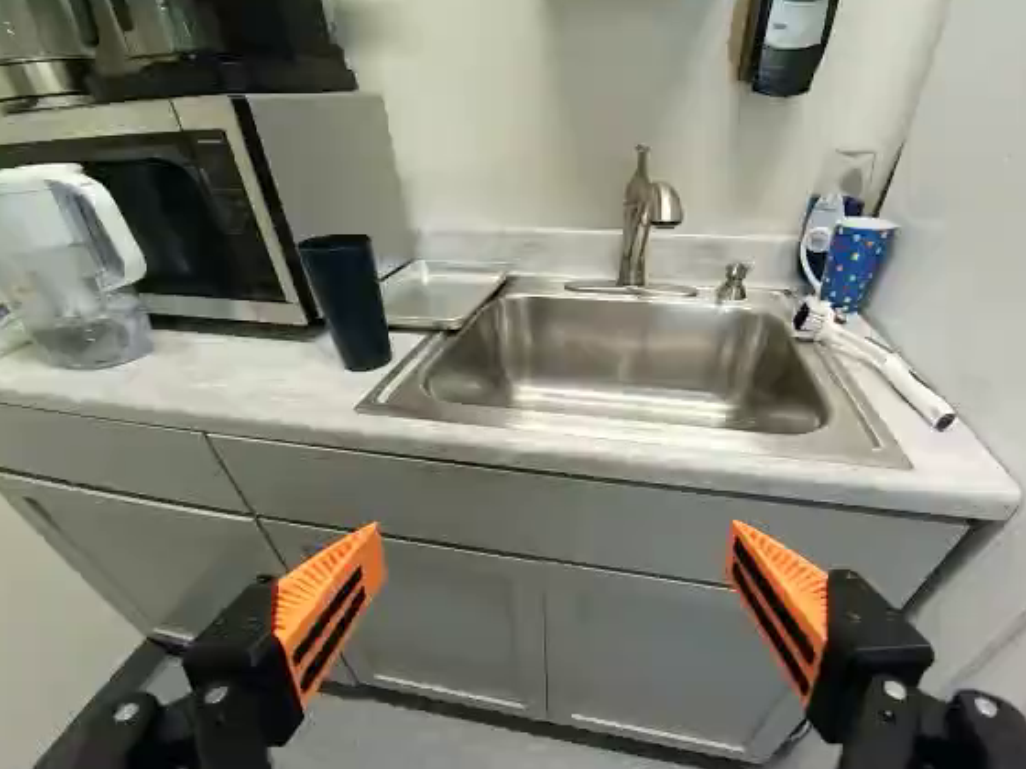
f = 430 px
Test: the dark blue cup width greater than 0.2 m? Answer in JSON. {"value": false}
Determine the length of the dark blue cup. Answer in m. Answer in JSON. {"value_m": 0.177}
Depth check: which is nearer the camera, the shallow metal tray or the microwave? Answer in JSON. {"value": "microwave"}
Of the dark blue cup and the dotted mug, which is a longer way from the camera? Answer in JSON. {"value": "dotted mug"}
